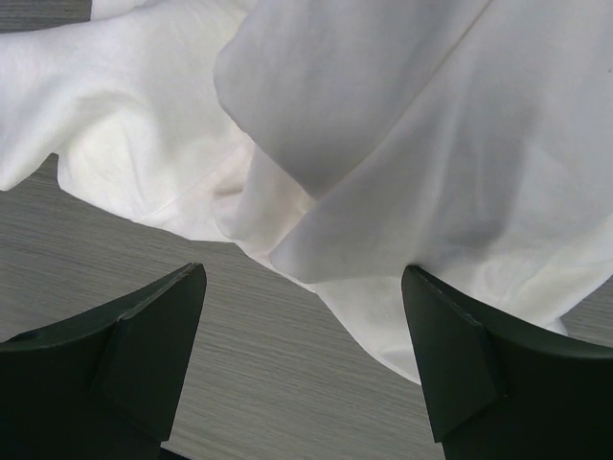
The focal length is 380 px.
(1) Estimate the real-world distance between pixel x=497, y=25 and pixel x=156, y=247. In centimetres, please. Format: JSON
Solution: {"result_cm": 22.4}
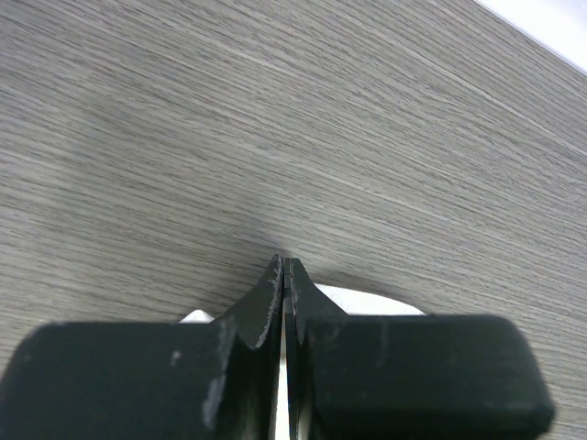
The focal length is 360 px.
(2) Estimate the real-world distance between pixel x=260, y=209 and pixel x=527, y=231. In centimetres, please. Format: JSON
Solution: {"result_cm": 15.0}
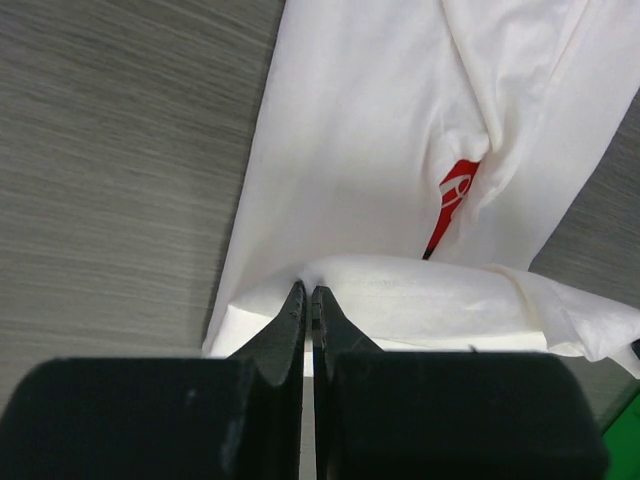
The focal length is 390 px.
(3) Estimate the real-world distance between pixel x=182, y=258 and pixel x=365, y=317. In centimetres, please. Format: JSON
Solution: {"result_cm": 12.5}
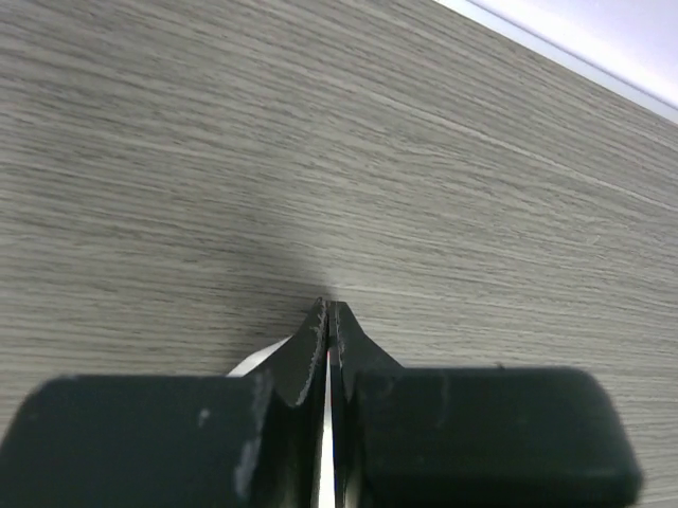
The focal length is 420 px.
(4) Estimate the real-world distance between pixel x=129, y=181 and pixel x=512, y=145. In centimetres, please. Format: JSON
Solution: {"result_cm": 14.9}
